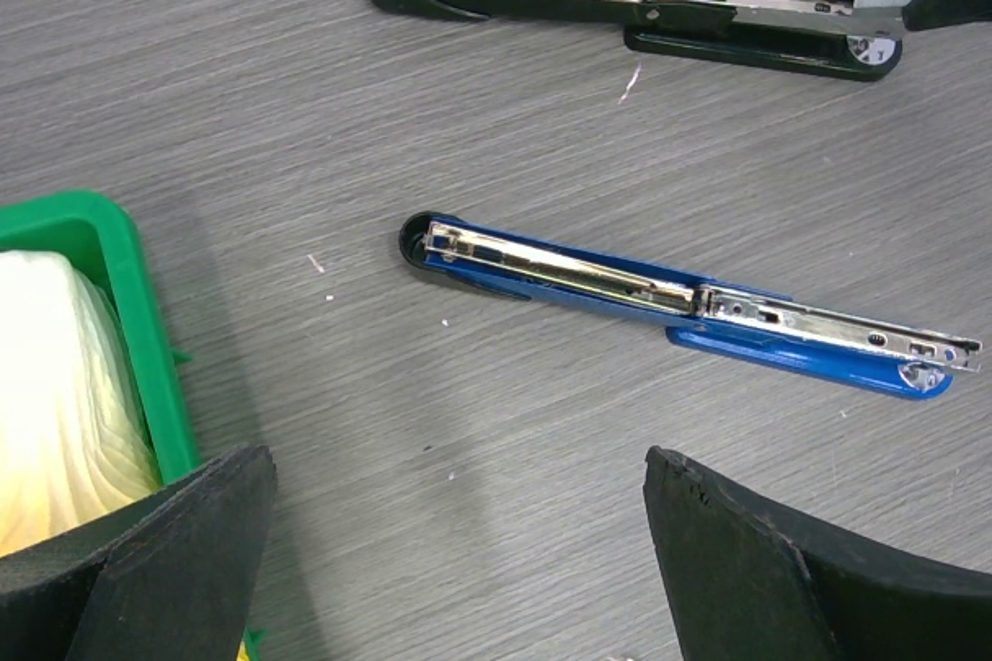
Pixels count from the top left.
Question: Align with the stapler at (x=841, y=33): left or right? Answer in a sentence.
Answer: To reach the stapler at (x=841, y=33), the hand has to go right.

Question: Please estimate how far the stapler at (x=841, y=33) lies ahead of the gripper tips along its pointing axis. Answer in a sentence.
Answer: In the gripper's forward direction, the gap from the tips to the stapler at (x=841, y=33) measures 26.0 centimetres.

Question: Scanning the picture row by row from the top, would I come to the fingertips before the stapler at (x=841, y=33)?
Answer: No.

